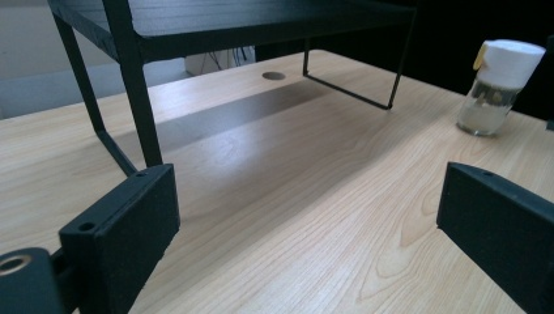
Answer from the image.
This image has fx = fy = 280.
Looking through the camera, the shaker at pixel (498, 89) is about 39.6 centimetres away.
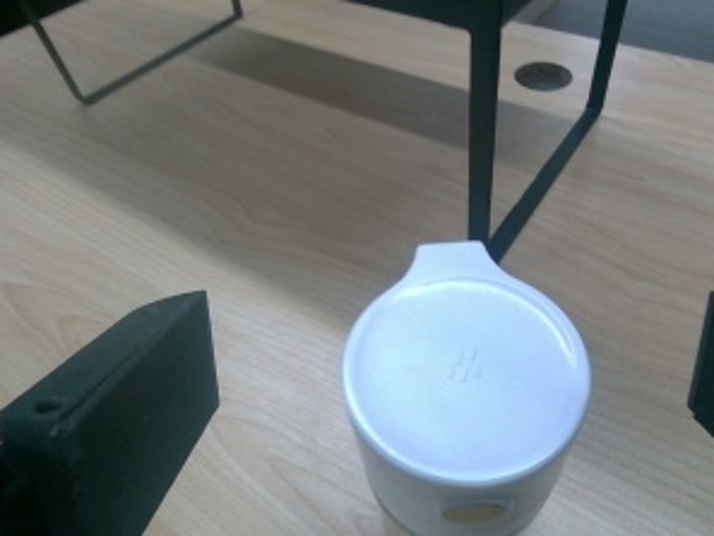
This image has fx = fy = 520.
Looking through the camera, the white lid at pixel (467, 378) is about 13.9 centimetres away.
